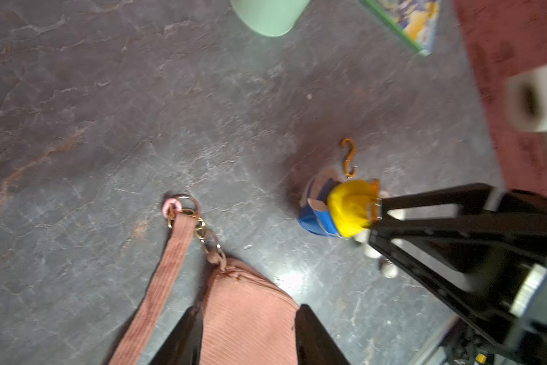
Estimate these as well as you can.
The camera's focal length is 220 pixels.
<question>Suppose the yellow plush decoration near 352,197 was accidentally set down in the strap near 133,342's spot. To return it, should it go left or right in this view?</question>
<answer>right</answer>
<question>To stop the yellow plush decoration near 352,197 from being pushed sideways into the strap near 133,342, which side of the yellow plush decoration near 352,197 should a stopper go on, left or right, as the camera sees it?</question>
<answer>left</answer>
